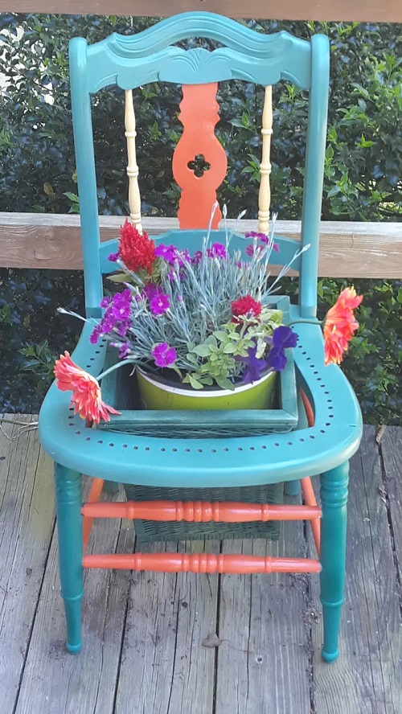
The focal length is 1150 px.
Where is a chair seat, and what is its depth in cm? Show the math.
Position in the image: (210, 450)
Opposite edges: (43, 445), (359, 421)
Span in pixels = √((359 − 43)² + (445 − 421)²) = 317 px
Real span ≈ 42.1 cm
Depth = focal length × real span ÷ span in pixels = 1150 × 42.1 ÷ 317 = 152.7 cm
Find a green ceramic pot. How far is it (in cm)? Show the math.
Position in the image: (206, 395)
Opposite edges: (140, 394), (272, 395)
Span in pixels = √((272 − 140)² + (395 − 394)²) = 132 px
Real span ≈ 18.0 cm
Depth = focal length × real span ÷ span in pixels = 1150 × 18.0 ÷ 132 = 156.8 cm
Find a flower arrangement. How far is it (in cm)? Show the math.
Position in the image: (197, 315)
Opposite edges: (57, 361), (358, 296)
Span in pixels = √((358 − 57)² + (361 − 296)²) = 308 px
Real span ≈ 41.8 cm
Depth = focal length × real span ÷ span in pixels = 1150 × 41.8 ÷ 308 = 156.1 cm
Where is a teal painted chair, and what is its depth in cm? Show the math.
Position in the image: (314, 379)
Opposite edges: (198, 13), (213, 568)
Span in pixels = √((213 − 198)² + (568 − 13)²) = 555 px
Real span ≈ 80.0 cm
Depth = focal length × real span ÷ span in pixels = 1150 × 80.0 ÷ 555 = 165.8 cm
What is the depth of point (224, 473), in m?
1.487
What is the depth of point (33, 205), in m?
2.193
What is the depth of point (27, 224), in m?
1.938
